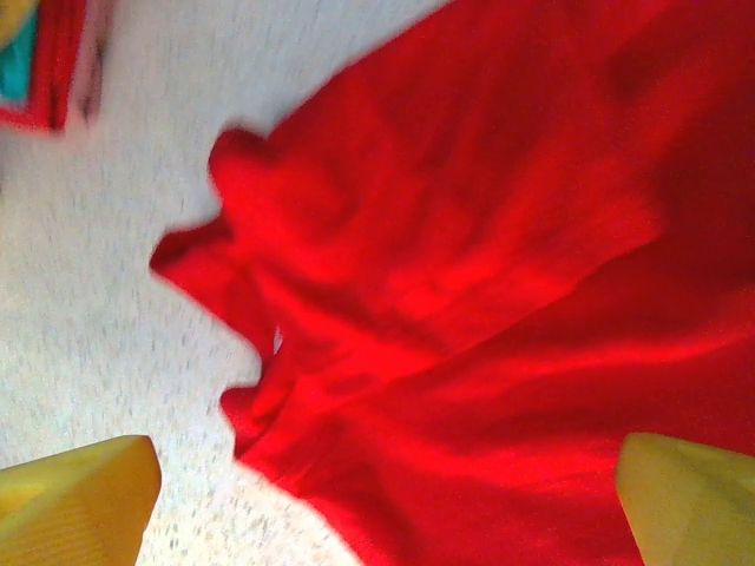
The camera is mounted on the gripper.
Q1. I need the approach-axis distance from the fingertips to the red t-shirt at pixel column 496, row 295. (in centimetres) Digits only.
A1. 10.2

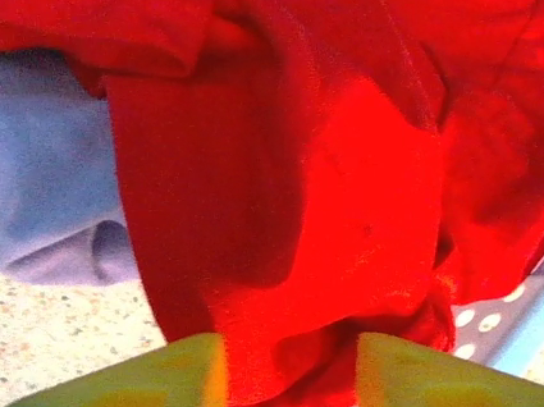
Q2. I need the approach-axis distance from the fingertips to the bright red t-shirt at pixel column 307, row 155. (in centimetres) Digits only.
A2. 1.9

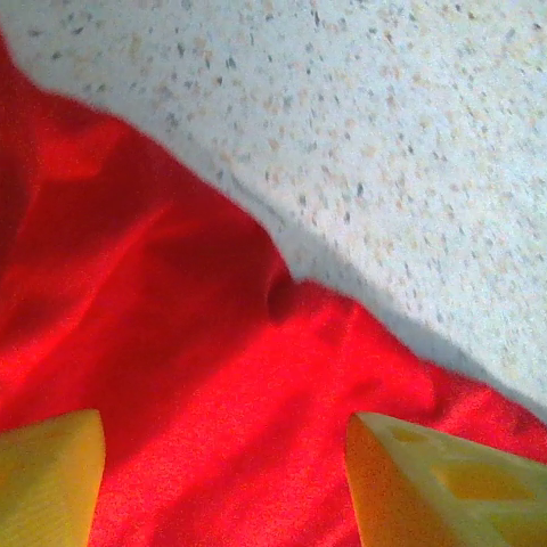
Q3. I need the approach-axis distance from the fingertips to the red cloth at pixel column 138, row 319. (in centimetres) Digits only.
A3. 3.5

